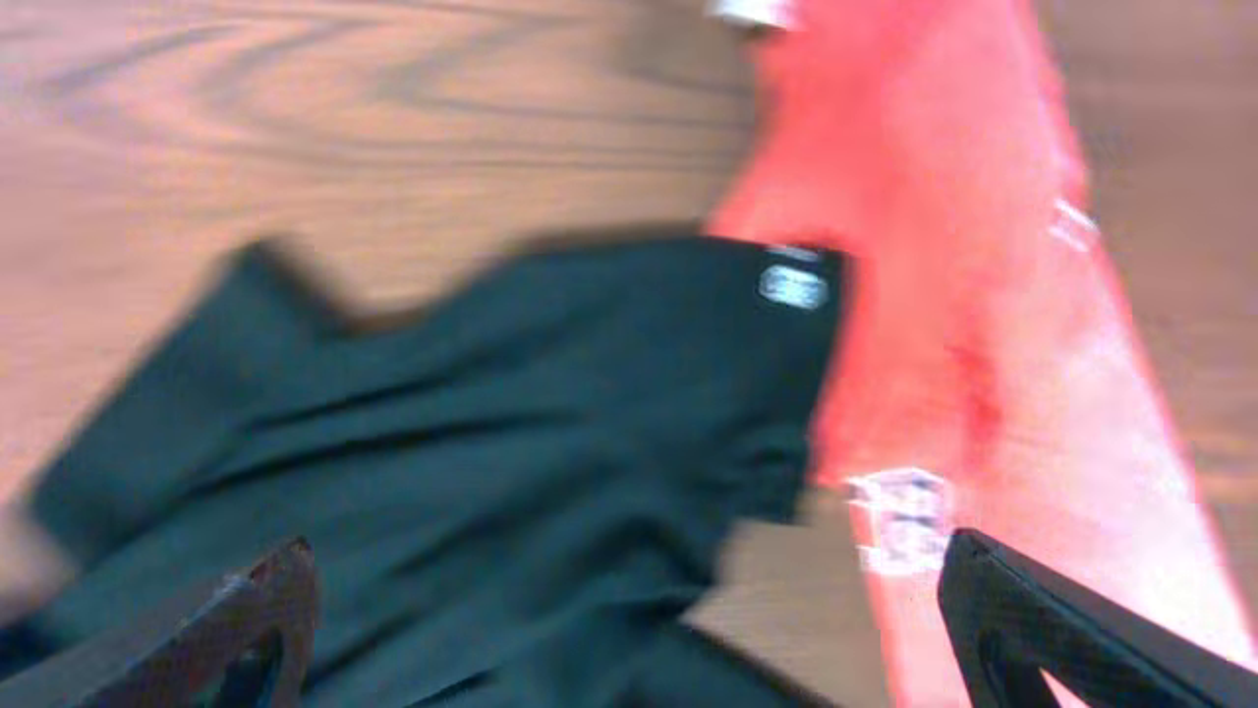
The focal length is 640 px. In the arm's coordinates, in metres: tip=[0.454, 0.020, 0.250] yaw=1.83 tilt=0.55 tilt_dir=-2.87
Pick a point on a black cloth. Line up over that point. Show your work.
Black cloth: pixel (492, 453)
Where the gripper would land: (630, 472)
Error right in the image ≈ -0.075 m
Error up in the image ≈ 0.011 m
Image right, in the arm's axes = (cos(yaw), sin(yaw)) = (cos(1.83), sin(1.83)) = (-0.256, 0.967)
Image up, in the arm's axes = (-sin(yaw), cos(yaw)) = (-0.967, -0.256)
Move = error right × image right + error up × image up = -0.075 × (-0.256, 0.967) + 0.011 × (-0.967, -0.256) = (0.009, -0.075) m
Goal = tip + move = (0.454, 0.020) + (0.009, -0.075) = (0.463, -0.055) m
Distance to move = √(0.009² + (-0.075)²) = 0.076 m
Lined up before the move (within 0.02 m)? 0.076 ≥ 0.02, so no
